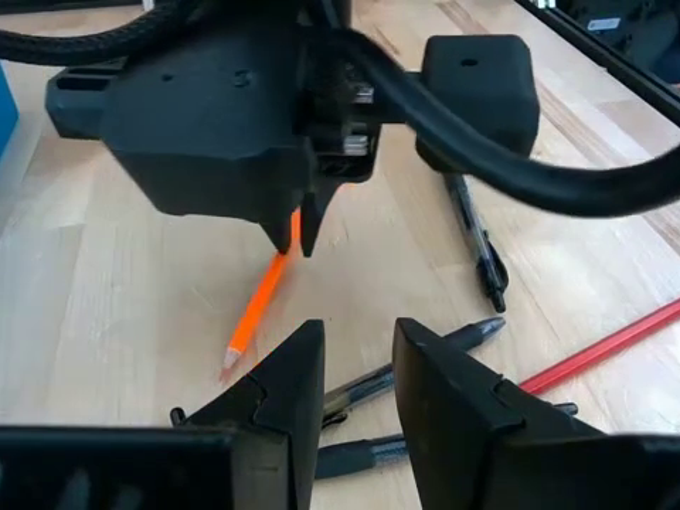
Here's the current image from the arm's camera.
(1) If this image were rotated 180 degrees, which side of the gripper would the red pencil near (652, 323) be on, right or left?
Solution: left
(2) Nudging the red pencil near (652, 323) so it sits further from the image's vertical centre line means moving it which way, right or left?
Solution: right
